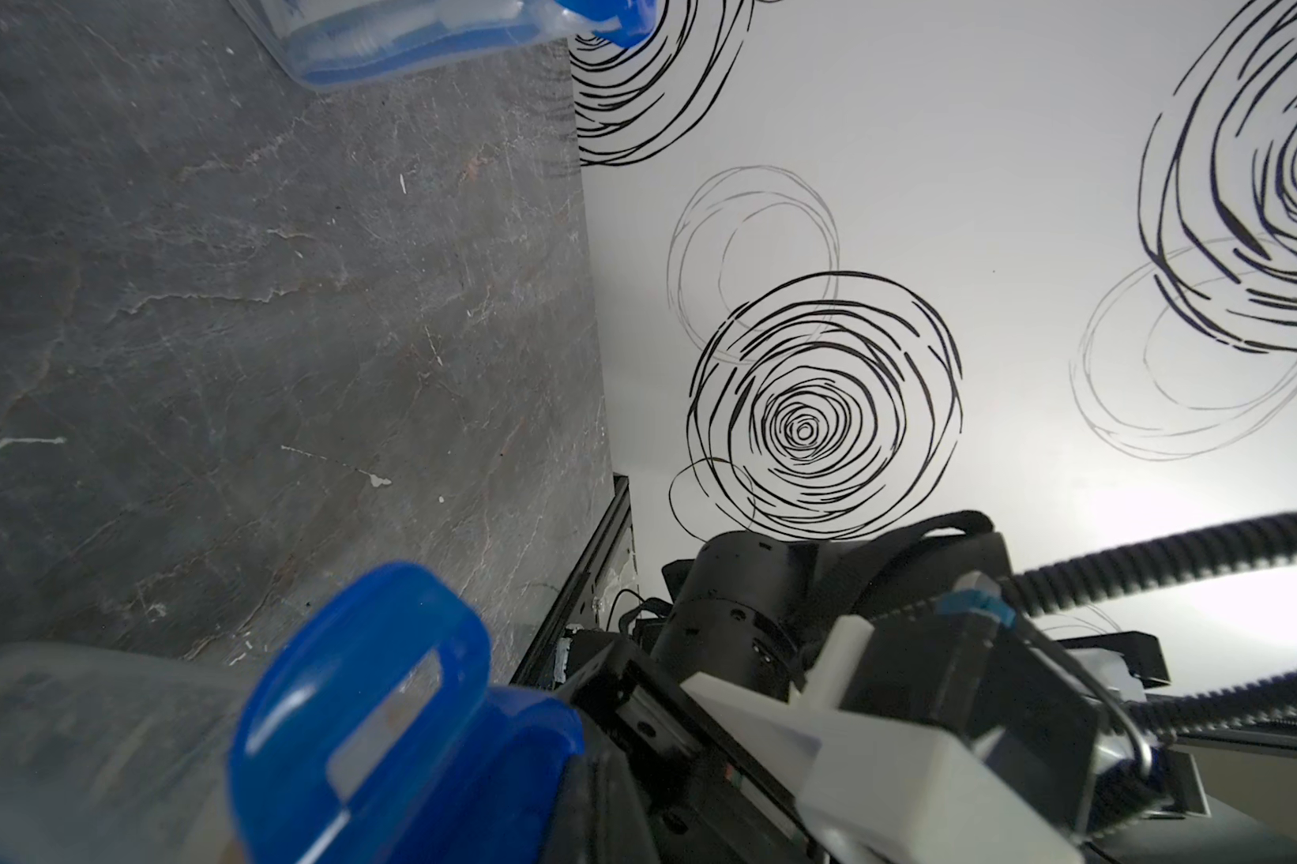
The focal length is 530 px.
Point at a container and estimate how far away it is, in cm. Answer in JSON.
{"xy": [344, 33], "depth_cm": 19.6}
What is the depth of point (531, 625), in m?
0.438
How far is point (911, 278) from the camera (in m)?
0.572
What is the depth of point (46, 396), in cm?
14.2
